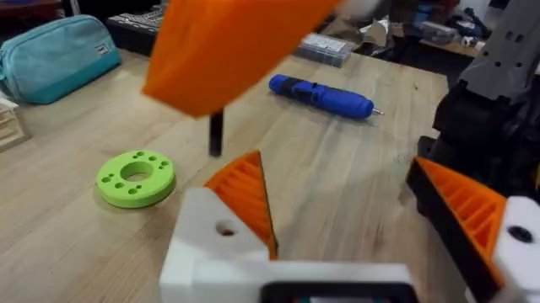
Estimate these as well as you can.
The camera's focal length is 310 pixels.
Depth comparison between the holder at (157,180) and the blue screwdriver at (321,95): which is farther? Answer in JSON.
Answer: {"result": "blue screwdriver"}
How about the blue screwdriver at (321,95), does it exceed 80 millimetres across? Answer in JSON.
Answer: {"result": false}
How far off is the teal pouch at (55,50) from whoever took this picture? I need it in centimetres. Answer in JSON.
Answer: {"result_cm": 50.8}
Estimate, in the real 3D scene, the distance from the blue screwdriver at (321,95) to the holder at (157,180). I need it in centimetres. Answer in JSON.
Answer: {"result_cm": 33.9}
